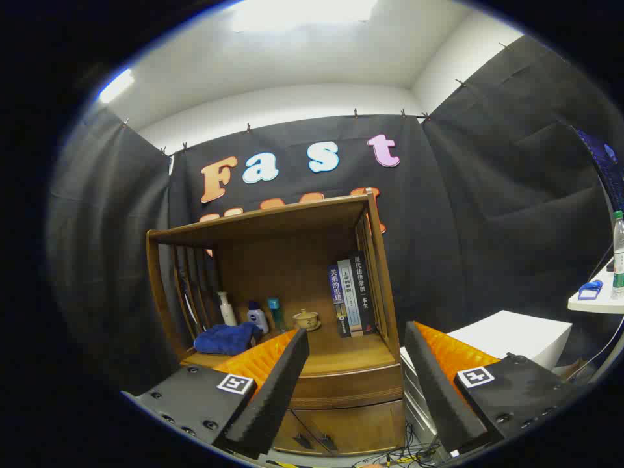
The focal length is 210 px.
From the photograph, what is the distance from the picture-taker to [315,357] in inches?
17.45

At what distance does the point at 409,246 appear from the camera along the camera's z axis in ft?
3.801

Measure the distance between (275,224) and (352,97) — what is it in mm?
2226

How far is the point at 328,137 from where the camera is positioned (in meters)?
1.350

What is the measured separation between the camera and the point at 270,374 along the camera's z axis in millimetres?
84

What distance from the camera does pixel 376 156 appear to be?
1296 millimetres

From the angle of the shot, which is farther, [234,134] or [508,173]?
[234,134]

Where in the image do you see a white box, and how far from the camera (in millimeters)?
(517,337), 350 millimeters

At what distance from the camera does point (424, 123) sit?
1.374m

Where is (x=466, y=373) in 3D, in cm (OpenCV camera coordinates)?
(6.3, 7.1, 5.4)

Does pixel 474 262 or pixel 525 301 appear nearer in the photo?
pixel 525 301

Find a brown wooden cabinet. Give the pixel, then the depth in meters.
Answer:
[322,312], 0.726 meters

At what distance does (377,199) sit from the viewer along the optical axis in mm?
1232

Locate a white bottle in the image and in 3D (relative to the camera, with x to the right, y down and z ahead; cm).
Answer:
(227, 309), at (-31.4, 30.0, 67.8)

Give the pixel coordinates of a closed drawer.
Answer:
(348, 386)

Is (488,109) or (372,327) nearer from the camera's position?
(372,327)

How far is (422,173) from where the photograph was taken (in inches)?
49.42

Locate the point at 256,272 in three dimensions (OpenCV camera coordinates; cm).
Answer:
(-21.3, 16.2, 77.1)

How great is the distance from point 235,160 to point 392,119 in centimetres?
122.8

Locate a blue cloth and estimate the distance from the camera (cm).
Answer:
(227, 339), 49.7 cm

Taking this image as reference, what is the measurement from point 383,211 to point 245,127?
1.530m

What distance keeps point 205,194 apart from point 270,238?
36.04 inches

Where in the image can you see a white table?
(611, 305)
